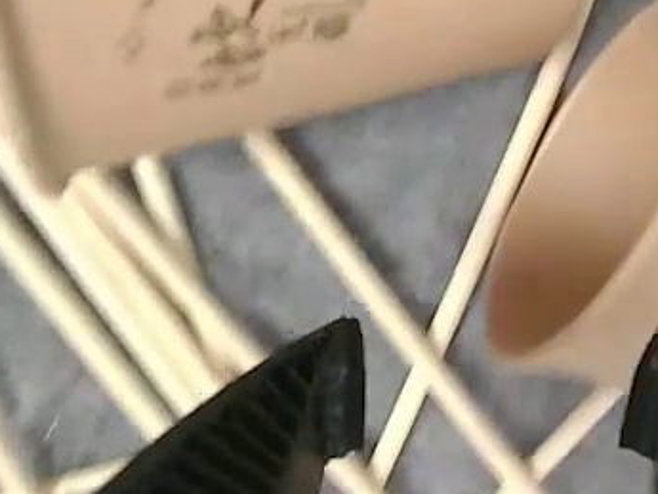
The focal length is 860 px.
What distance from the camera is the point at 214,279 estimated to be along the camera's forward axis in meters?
0.199

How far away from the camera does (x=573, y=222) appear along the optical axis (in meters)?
0.196

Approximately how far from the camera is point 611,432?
0.216 meters

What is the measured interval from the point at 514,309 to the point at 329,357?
83 mm

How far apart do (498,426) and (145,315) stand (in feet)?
0.290

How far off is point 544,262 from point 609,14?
0.191 ft

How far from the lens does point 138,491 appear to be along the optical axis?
0.095 meters

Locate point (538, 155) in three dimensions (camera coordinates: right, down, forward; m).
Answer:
(0.048, -0.021, 0.193)

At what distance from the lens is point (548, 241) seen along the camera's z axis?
0.197 metres

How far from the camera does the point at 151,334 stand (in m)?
0.196

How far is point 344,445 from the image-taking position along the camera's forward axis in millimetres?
120

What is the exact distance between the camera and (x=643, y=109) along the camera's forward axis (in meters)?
0.188

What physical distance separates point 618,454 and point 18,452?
14.4cm

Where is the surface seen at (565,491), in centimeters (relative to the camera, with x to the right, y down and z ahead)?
(6.0, 6.2, 21.9)

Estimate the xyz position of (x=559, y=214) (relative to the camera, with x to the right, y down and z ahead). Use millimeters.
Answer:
(53, -7, 196)

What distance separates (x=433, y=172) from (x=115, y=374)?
8.4cm

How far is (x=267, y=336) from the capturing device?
20.3 centimetres

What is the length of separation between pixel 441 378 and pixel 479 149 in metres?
0.054
